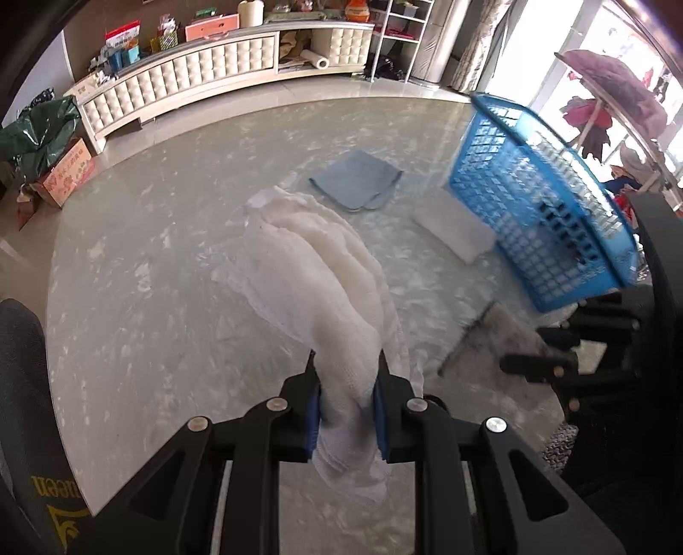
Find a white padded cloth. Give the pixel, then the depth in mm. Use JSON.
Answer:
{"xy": [316, 273], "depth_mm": 112}

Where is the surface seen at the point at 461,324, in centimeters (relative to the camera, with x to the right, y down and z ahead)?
(11.0, 3.6, 22.7)

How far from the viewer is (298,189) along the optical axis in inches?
10.41

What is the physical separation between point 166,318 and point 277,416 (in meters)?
0.180

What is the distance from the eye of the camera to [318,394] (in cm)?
9.0

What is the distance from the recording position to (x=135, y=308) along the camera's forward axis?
0.186 meters

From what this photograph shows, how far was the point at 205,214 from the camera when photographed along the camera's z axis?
237mm

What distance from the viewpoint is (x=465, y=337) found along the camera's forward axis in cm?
16.7

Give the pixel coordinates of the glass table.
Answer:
[141,264]

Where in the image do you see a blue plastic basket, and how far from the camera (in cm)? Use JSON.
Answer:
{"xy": [541, 205], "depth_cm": 18.8}

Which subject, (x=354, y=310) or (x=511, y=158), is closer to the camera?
(x=354, y=310)

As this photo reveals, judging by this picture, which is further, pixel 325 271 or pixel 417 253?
pixel 417 253

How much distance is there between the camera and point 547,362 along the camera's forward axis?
127 millimetres

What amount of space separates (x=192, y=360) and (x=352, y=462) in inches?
6.01

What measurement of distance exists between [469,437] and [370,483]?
0.202 feet

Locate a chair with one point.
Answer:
[21,384]

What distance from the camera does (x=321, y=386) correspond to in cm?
9.4

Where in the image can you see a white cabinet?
(191, 80)

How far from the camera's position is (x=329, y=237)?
0.139 meters

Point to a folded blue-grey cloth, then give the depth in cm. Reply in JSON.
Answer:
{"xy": [357, 179], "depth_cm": 27.8}

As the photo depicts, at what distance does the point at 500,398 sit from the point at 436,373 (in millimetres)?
77

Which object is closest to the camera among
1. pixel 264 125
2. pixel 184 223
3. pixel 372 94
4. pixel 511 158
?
pixel 511 158

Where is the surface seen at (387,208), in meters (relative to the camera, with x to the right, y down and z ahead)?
(0.046, -0.083, 0.271)
